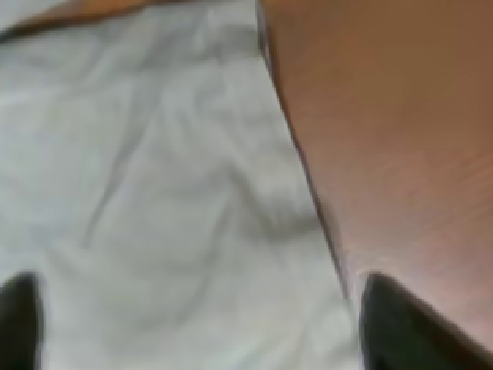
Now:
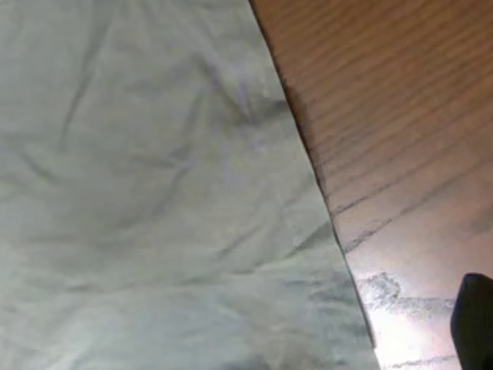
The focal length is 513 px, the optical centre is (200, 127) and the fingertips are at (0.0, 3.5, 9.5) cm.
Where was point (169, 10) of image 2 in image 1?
[205, 121]
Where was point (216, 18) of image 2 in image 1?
[251, 132]
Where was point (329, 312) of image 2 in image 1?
out of view
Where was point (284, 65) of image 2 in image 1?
[317, 180]
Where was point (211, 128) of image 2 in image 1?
[240, 237]
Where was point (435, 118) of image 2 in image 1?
[468, 246]
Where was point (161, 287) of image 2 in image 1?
out of view
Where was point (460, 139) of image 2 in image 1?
[492, 265]
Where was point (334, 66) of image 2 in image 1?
[369, 186]
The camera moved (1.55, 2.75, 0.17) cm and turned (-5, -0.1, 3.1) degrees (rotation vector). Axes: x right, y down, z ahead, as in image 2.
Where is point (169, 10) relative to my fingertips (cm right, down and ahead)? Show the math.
Same point in image 1: (205, 121)
Lens distortion: small
Without the rotation = (205, 121) rotated by (5, 0.1, -3.1) degrees = (204, 76)
Shift in y = 76 - 10 = 66 px
Pixels from centre = 76 - 127 = -51 px
Depth = (focal length * move down - pixels from centre * move ahead) / shift = (513 * 2.75 - (-51) * 0.17) / 66 = (1410.75 - (-8.67)) / 66 = 1419.42 / 66 = 21.5 cm
Right of the camera = (x - centre x) * depth / focal length = (169 - 200) * 21.5 / 513 = -1.3 cm
Down from the camera = (y - centre y) * depth / focal length = (10 - 127) * 21.5 / 513 = -4.9 cm
From the fingertips = (right, down, depth) - fingertips = (-1.3, -4.9, 21.5) - (0.0, 3.5, 9.5) = (-1.3, -8.4, 12.0) cm
If I closed now, would that point be between the fingertips? no
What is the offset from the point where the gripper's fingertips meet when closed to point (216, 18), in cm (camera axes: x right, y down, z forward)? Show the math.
Same point in image 1: (251, 132)
Lens distortion: small
Without the rotation = (251, 132) rotated by (5, 0.1, -3.1) degrees = (251, 84)
Shift in y = 84 - 18 = 66 px
Pixels from centre = 84 - 127 = -43 px
Depth = (focal length * move down - pixels from centre * move ahead) / shift = (513 * 2.75 - (-43) * 0.17) / 66 = (1410.75 - (-7.31)) / 66 = 1418.06 / 66 = 21.5 cm
Right of the camera = (x - centre x) * depth / focal length = (216 - 200) * 21.5 / 513 = 0.7 cm
Down from the camera = (y - centre y) * depth / focal length = (18 - 127) * 21.5 / 513 = -4.6 cm
From the fingertips = (right, down, depth) - fingertips = (0.7, -4.6, 21.5) - (0.0, 3.5, 9.5) = (0.7, -8.1, 12.0) cm
If I closed now, would that point be between the fingertips? no
